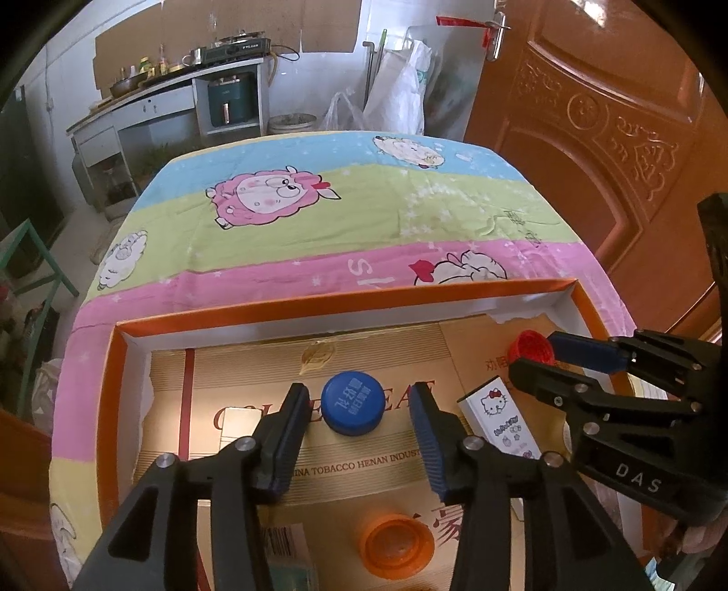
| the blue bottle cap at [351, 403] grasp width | 0.029 metres |
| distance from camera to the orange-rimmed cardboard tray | 0.136 metres |
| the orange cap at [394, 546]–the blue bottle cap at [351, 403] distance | 0.069 metres |
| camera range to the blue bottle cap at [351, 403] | 0.118 metres |
